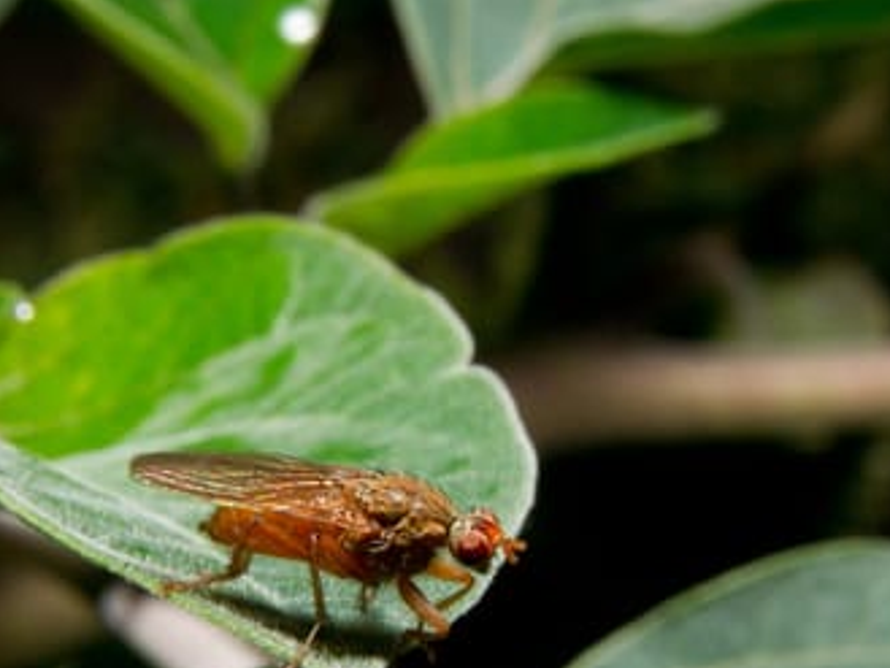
the green leaf at pixel (x=174, y=390) distance from viewpoint: 0.068 meters
the brown fly at pixel (x=334, y=528) z distance from camera: 0.067 meters
pixel (x=220, y=25) depth value: 0.083 meters
pixel (x=301, y=352) distance to camera: 0.068 meters
